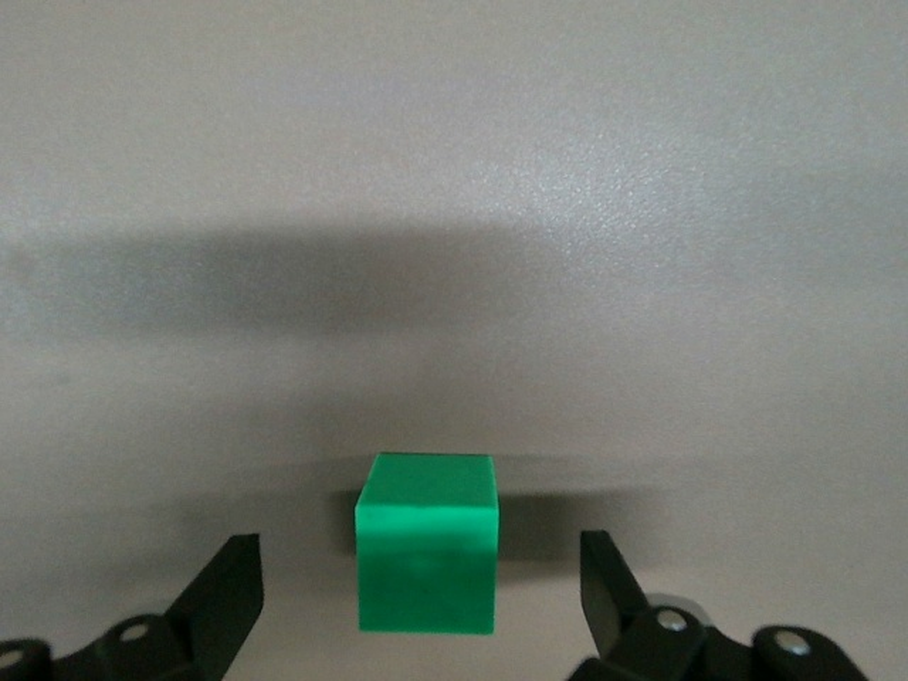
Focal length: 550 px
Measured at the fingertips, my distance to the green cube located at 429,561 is 1 inch.
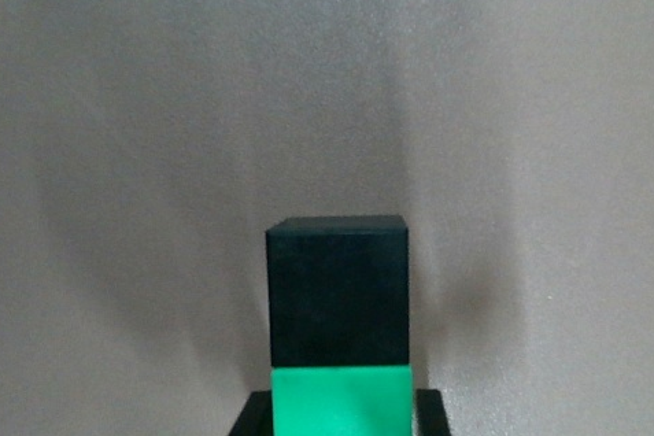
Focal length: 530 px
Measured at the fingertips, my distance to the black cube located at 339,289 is 2 inches.
